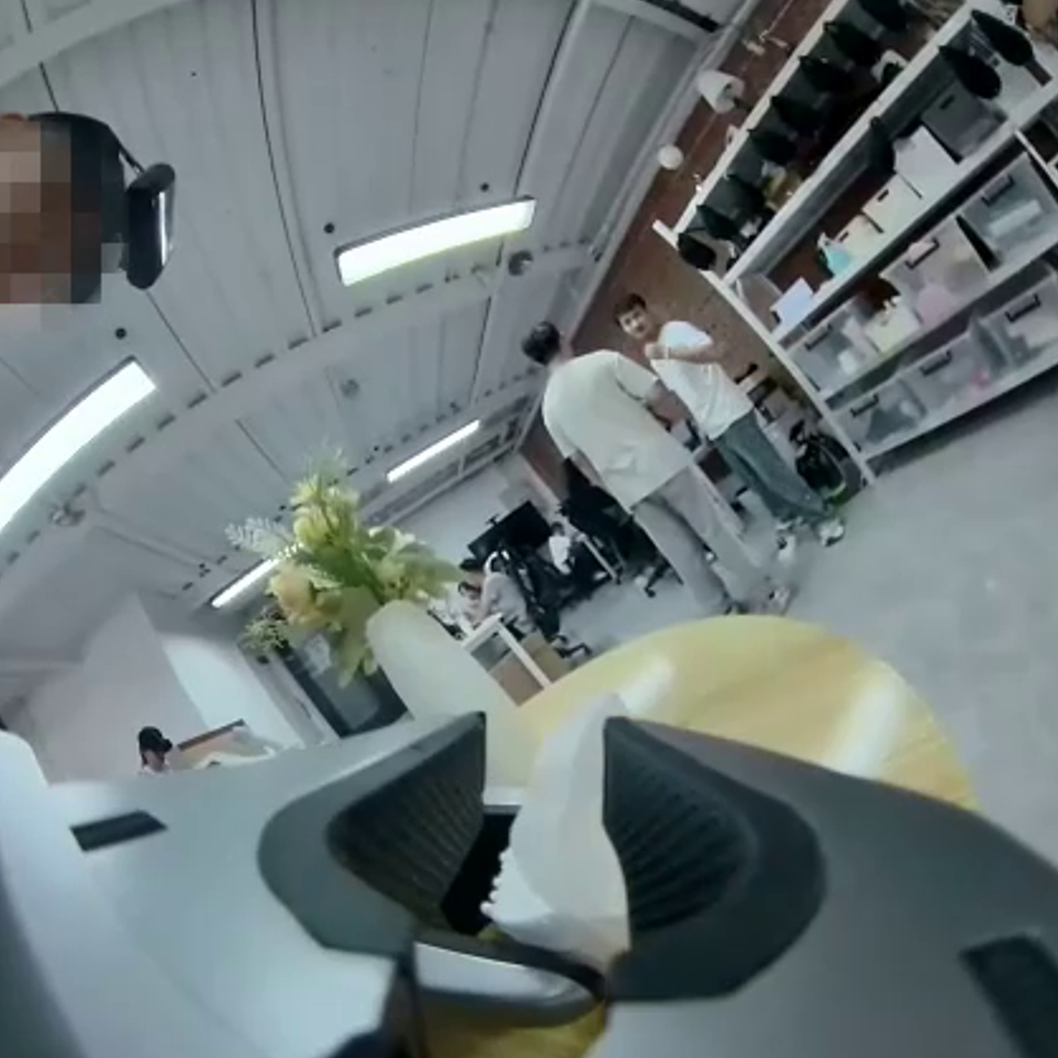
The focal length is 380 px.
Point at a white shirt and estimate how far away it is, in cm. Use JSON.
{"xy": [591, 411], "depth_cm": 167.5}
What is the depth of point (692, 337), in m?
1.761
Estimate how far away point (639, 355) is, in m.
3.492
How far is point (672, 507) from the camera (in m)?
1.779
